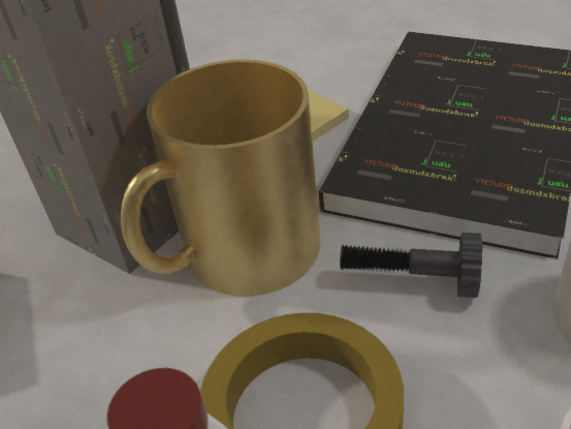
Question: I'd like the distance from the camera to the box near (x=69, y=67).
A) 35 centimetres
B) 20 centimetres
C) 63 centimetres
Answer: A)

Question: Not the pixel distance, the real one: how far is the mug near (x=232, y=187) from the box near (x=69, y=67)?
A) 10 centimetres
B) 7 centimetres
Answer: A)

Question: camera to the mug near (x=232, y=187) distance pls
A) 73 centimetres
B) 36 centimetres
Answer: B)

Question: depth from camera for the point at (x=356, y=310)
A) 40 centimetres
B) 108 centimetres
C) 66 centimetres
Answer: A)

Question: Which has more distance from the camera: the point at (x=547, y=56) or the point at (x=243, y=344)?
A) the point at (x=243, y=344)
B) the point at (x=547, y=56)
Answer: B)

